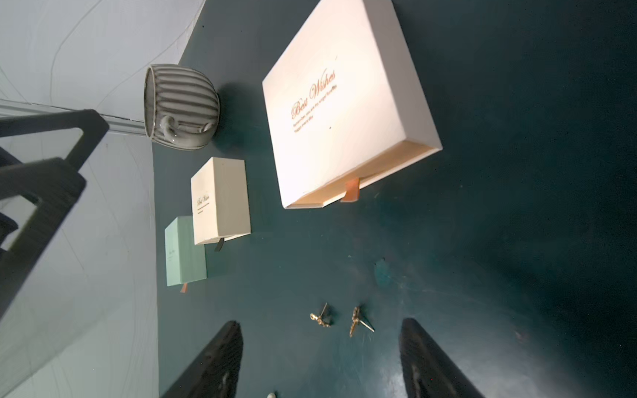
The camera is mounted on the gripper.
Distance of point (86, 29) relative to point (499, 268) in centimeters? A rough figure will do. 70cm
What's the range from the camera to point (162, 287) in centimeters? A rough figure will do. 61cm
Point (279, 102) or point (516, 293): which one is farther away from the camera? Point (279, 102)
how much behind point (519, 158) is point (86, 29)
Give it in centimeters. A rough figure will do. 34cm
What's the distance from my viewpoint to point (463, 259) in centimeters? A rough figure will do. 12cm
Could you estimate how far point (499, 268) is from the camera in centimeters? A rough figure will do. 11cm
